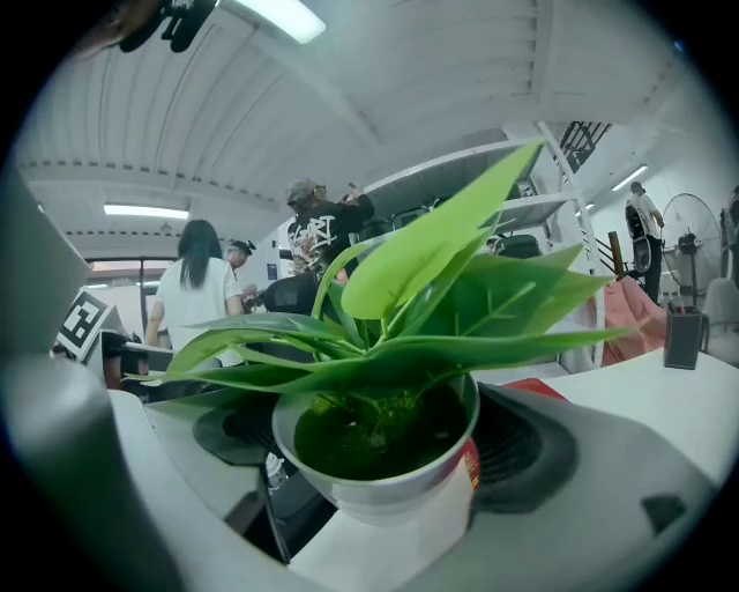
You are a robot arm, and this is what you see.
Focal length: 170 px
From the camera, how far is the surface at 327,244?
79.2 centimeters.

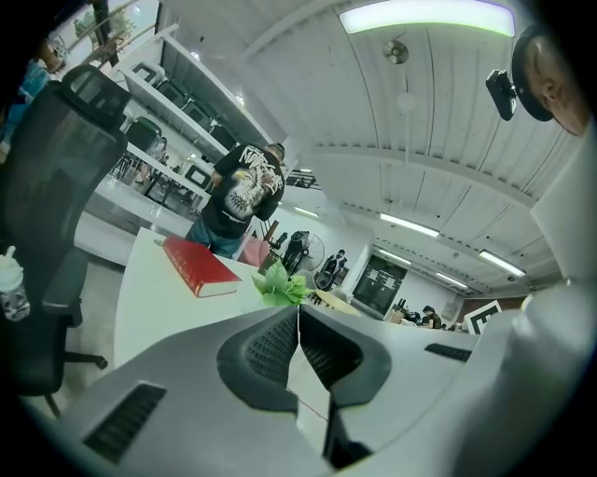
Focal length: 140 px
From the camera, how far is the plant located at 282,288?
34.8 centimeters.

